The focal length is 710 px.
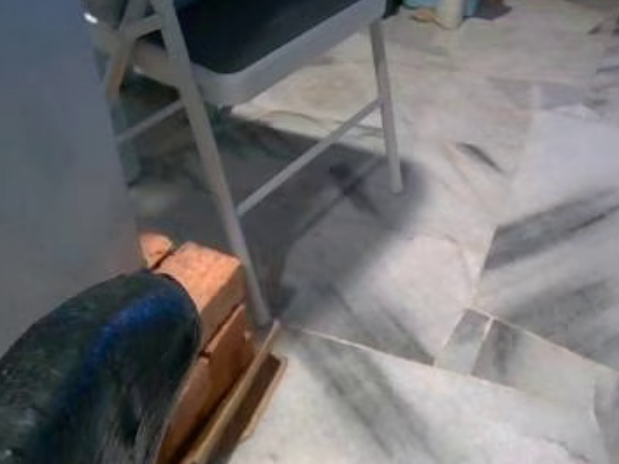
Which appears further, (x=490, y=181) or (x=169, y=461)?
(x=490, y=181)

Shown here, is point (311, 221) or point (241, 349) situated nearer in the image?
point (241, 349)

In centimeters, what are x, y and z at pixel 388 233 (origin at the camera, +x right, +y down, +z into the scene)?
(13.9, 0.4, 123.3)

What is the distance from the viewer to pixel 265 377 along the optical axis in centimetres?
100.3

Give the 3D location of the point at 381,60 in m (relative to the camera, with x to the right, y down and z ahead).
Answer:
(0.120, -0.284, 1.179)

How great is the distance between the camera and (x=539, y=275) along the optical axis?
116.4cm

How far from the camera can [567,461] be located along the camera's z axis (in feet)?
2.994

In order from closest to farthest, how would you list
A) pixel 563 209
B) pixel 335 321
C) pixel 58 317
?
pixel 58 317 < pixel 335 321 < pixel 563 209

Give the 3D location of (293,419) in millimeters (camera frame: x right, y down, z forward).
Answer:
(-21, 255, 955)

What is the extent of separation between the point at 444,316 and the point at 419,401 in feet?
0.552

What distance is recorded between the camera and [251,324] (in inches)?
41.41

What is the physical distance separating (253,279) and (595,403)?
523 mm

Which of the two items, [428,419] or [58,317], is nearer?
[58,317]

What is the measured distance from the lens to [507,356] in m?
1.039

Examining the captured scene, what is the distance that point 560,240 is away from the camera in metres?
1.228

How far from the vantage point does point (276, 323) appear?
107.3 cm

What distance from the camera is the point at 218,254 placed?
0.908 meters

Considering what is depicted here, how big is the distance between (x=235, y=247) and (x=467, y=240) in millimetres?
444

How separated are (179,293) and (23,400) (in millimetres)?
36

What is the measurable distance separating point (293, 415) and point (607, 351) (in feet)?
1.609

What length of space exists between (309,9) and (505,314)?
1.795 ft

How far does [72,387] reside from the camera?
0.226ft

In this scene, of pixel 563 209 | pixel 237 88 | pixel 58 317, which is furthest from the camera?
pixel 563 209
